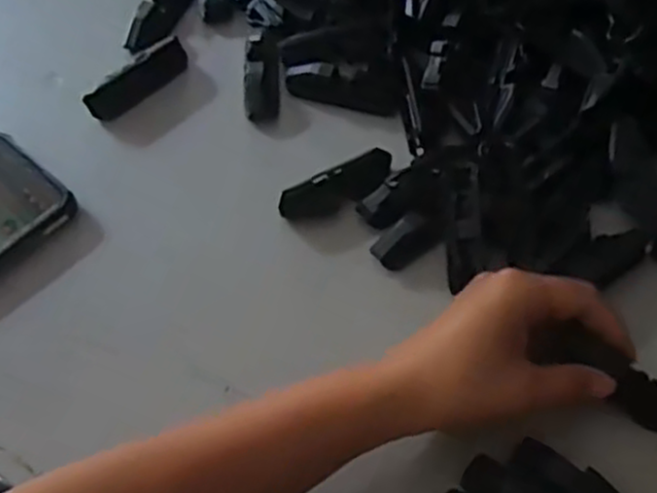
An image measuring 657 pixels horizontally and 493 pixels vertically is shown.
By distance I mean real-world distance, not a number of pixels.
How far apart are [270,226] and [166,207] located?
6.8 cm

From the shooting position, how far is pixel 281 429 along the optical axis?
1.044ft

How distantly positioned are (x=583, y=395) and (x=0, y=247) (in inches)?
13.21

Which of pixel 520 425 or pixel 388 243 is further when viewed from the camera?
pixel 388 243

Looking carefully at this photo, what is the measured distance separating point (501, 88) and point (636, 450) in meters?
0.232

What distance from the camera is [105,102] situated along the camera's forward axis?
52.2 centimetres

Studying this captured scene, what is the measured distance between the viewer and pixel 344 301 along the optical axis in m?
0.431

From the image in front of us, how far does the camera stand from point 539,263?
1.376ft

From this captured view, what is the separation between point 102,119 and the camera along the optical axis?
52.2 centimetres

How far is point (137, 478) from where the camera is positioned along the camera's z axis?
297 millimetres

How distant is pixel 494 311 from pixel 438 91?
18.2 centimetres

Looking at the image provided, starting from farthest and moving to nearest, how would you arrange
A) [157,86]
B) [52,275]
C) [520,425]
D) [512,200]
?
[157,86] > [52,275] > [512,200] > [520,425]

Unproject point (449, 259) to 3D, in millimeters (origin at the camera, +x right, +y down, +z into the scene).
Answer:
(69, 7, 420)

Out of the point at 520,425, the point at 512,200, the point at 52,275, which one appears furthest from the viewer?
the point at 52,275

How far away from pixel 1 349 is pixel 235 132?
18.9cm

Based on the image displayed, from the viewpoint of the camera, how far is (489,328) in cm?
33.9

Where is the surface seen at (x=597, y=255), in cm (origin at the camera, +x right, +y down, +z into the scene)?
(14.9, 0.5, 40.6)

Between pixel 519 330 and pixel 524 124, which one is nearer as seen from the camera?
pixel 519 330

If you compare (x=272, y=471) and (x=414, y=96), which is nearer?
(x=272, y=471)

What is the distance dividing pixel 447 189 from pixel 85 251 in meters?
0.218

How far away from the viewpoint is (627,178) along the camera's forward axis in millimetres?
426

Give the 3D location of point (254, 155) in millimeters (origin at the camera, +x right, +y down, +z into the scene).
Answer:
(-44, -57, 496)

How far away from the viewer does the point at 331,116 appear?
0.500m
